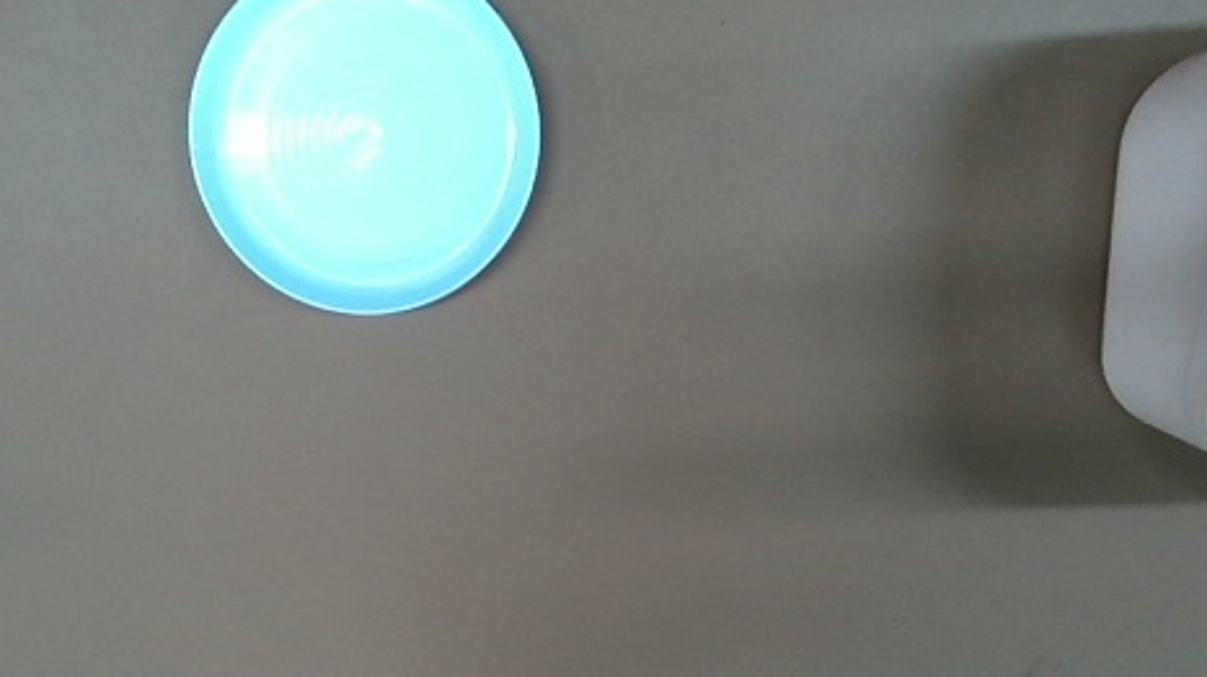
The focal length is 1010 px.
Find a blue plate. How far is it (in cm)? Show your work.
Position in the image: (363, 107)
Edges: (189, 131), (538, 131)
Apparent size = 538 - 189 = 349 px
True size ~ 18.5 cm
Depth = focal length * true size / apparent size = 1010 * 18.5 / 349 = 53.5 cm
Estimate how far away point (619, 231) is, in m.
0.55
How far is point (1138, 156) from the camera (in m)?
0.50
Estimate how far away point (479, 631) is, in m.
0.61
